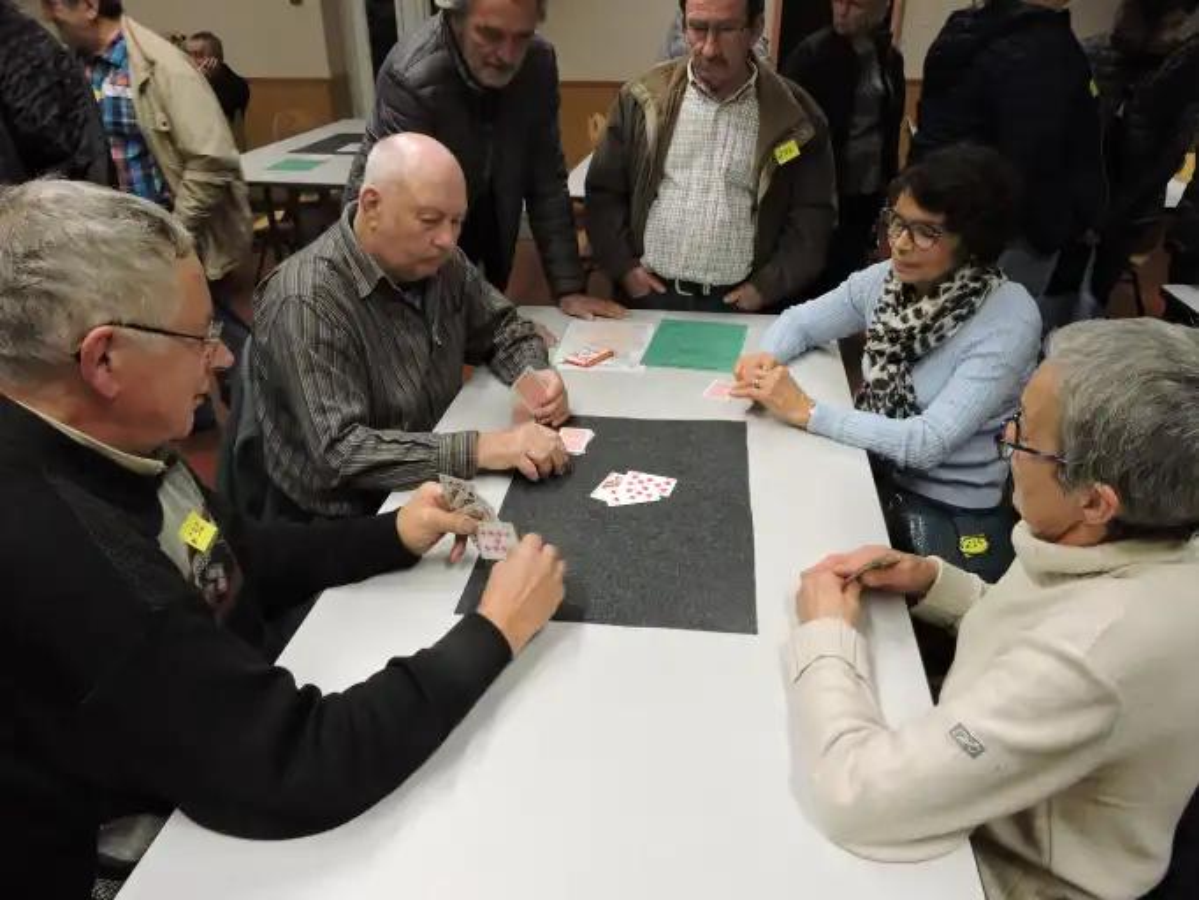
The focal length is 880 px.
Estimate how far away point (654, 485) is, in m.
1.610
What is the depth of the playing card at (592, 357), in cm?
216.4
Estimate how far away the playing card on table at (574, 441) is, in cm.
177.4
